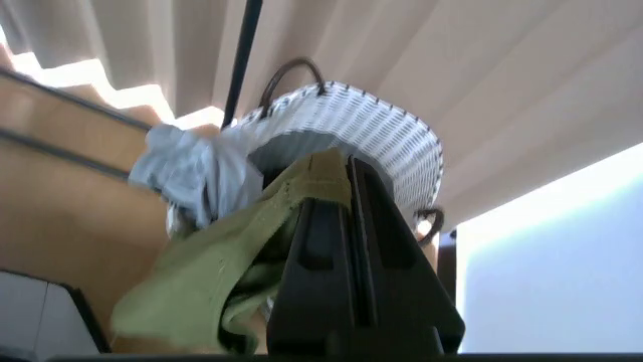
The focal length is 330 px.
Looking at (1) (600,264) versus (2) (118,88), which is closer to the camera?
(1) (600,264)

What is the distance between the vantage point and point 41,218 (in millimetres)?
737

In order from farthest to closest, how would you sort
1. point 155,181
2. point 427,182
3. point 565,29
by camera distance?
point 427,182, point 565,29, point 155,181

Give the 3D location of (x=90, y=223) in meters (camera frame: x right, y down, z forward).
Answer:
(-0.551, 0.093, 0.770)

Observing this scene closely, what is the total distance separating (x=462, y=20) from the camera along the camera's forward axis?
58.0 centimetres

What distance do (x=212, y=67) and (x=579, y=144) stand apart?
90.7 centimetres

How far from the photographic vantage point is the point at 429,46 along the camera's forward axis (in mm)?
636

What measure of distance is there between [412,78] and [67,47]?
0.91 m

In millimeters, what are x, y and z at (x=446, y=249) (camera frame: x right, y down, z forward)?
(432, 224, 1119)

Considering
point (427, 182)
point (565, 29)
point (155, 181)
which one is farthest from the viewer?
point (427, 182)

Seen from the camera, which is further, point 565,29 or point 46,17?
point 46,17

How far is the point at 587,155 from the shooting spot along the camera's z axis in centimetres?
74.1

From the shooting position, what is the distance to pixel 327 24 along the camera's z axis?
662 mm

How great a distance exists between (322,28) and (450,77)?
28.9 cm

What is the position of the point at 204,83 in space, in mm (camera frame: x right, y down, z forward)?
(-325, -281, 902)

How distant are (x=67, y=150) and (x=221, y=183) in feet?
2.19

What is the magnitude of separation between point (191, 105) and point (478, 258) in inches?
39.44

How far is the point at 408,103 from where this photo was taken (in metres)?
0.77

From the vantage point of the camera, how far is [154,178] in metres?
0.40

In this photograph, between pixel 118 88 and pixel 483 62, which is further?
pixel 118 88

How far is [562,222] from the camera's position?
32.31 inches

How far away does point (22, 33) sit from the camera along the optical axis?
32.21 inches

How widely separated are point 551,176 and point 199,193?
0.86 metres
